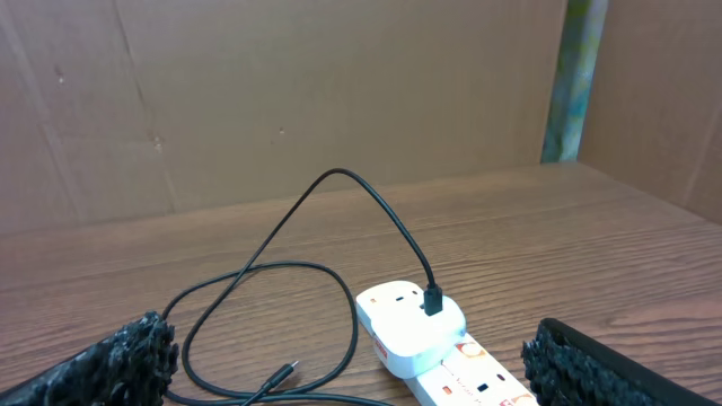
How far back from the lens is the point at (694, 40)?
Approximately 19.4 in
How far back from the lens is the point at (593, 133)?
Approximately 26.4 in
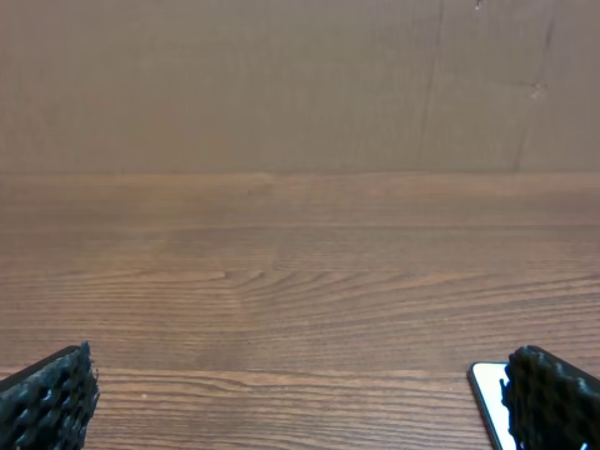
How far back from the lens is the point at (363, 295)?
Approximately 14.6 in
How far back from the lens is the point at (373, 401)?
Approximately 10.9 in
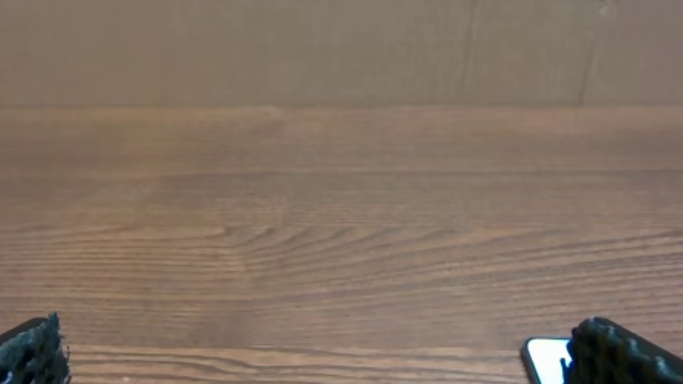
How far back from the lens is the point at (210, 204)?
Approximately 16.8 in
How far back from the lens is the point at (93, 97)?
Approximately 23.6 in
